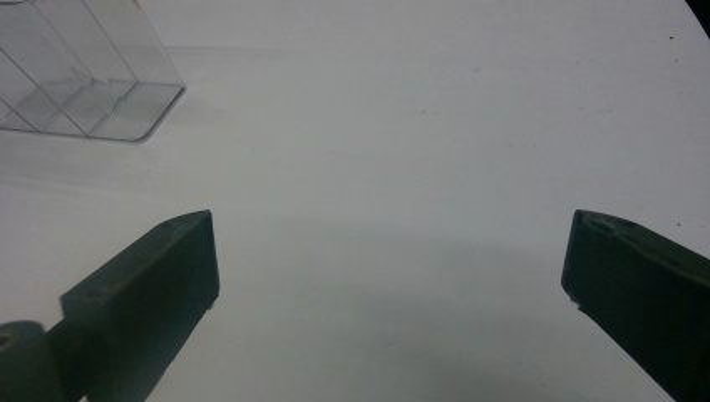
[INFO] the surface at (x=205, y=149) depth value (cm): 21.7
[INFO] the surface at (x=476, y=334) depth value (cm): 13.7
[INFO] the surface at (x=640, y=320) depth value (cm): 7.1
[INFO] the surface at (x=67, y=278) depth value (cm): 17.4
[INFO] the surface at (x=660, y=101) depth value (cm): 19.8
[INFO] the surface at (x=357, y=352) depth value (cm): 13.9
